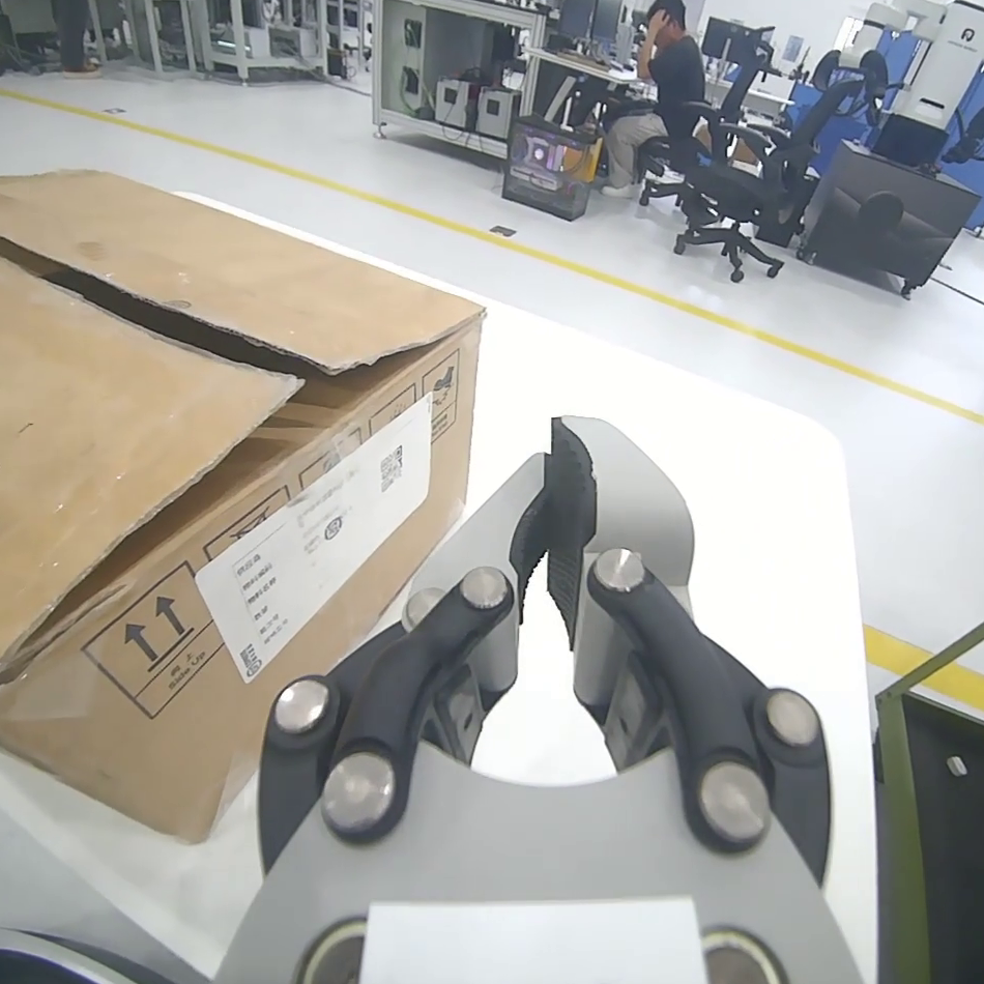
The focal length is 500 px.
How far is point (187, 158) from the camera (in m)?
2.534
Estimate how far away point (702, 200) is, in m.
2.691
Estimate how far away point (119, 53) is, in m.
3.853
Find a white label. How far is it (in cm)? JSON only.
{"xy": [265, 587], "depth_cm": 18.0}
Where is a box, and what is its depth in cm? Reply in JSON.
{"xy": [191, 454], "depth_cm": 14.0}
